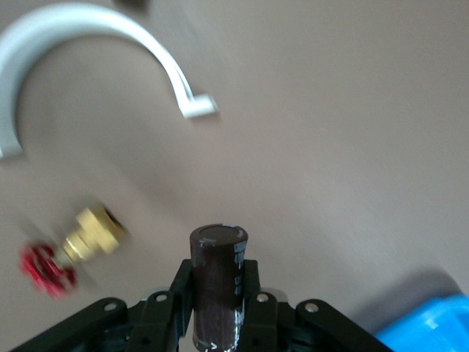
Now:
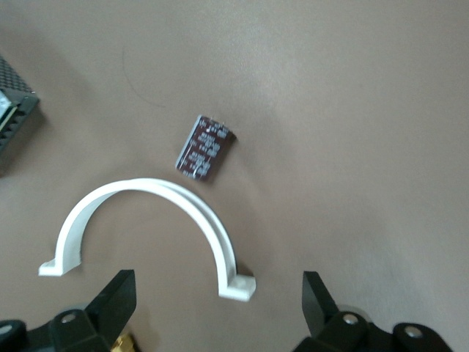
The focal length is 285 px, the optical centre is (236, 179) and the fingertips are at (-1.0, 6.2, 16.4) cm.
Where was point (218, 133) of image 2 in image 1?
out of view
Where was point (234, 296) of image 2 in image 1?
[199, 109]
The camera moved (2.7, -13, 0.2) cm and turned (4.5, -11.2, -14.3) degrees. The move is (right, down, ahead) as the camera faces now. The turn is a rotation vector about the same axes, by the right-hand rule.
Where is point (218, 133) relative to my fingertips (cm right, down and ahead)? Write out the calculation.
Same point in image 1: out of view, so can't triangulate
Estimated depth ≈ 21.3 cm
Right of the camera = (x - centre x) · depth / focal length = (218 - 236) · 21.3 / 285 = -1.3 cm
Down from the camera = (y - centre y) · depth / focal length = (133 - 179) · 21.3 / 285 = -3.4 cm
Offset = (right, down, depth) - fingertips = (-1.3, -3.4, 21.3) - (-1.0, 6.2, 16.4) = (-0.3, -9.6, 4.9) cm
Between the fingers? no
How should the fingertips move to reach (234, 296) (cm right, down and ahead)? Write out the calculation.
Same point in image 1: (199, 109)
Lens distortion: small
With the camera's turn undone = (199, 109) rotated by (-4.5, 11.2, 14.3) degrees = (270, 132)
Parallax in y = 132 - 296 = -164 px
Pixels from centre = 132 - 179 = -47 px
Depth = (focal length · move down - pixels from centre · move ahead) / parallax = (285 · (-13) - (-47) · 0.2) / (-164) = (-3705 - (-9.4)) / (-164) = -3695.6 / (-164) = 22.5 cm
Right of the camera = (x - centre x) · depth / focal length = (234 - 236) · 22.5 / 285 = -0.2 cm
Down from the camera = (y - centre y) · depth / focal length = (296 - 179) · 22.5 / 285 = 9.2 cm
Offset = (right, down, depth) - fingertips = (-0.2, 9.2, 22.5) - (-1.0, 6.2, 16.4) = (0.8, 3.0, 6.1) cm
Between the fingers? no
